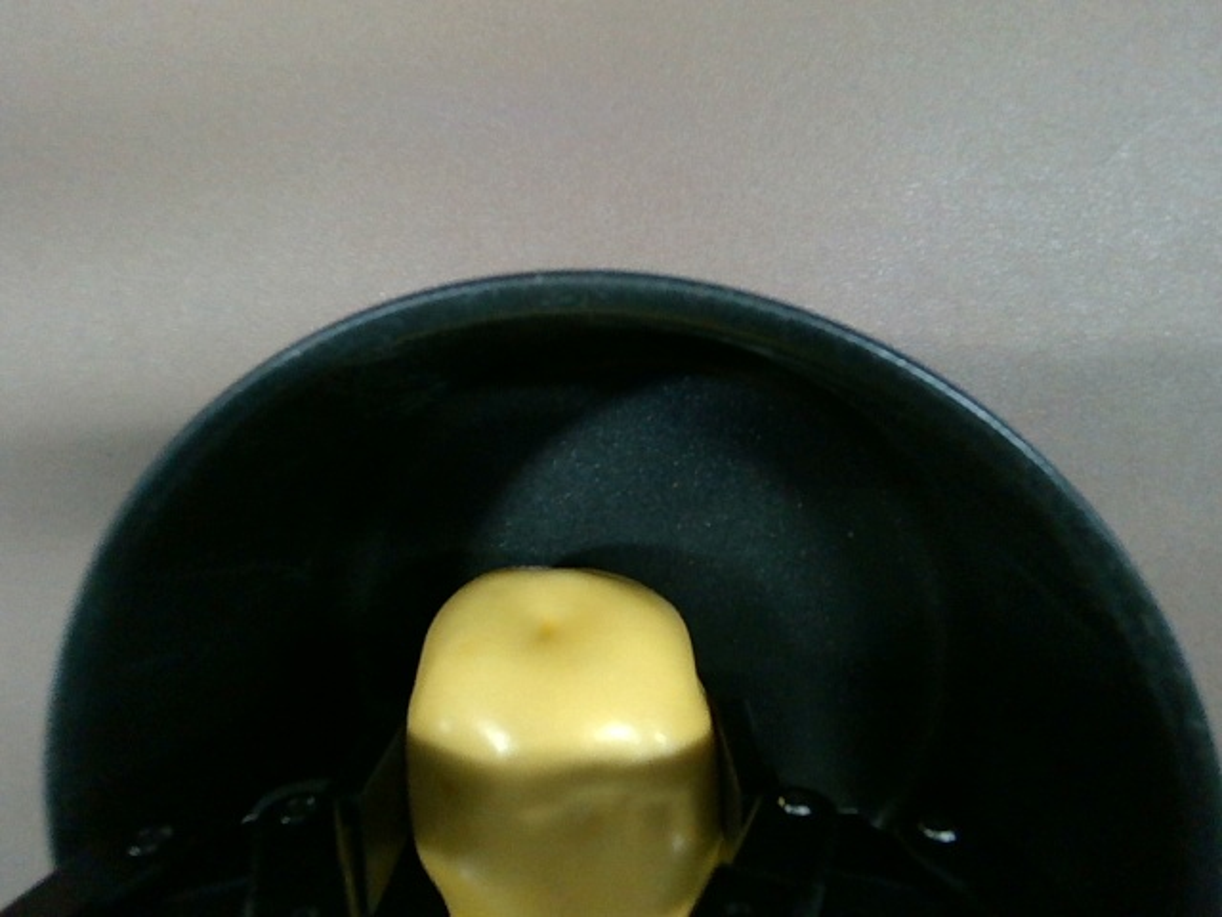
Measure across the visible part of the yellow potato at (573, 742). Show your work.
Physical size ≈ 5.9 cm
Opposite edges: (407, 742), (715, 742)
Size in the image = 715 - 407 = 308 px
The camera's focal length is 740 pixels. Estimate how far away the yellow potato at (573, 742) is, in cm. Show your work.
Depth = focal length × physical size / size in the image = 740 × 5.9 / 308 = 14.2 cm
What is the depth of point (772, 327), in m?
0.088
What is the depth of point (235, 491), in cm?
12.1
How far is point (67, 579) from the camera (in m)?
0.204
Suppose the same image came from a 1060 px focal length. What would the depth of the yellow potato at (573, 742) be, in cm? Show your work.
Depth = focal length × physical size / size in the image = 1060 × 5.9 / 308 = 20.3 cm
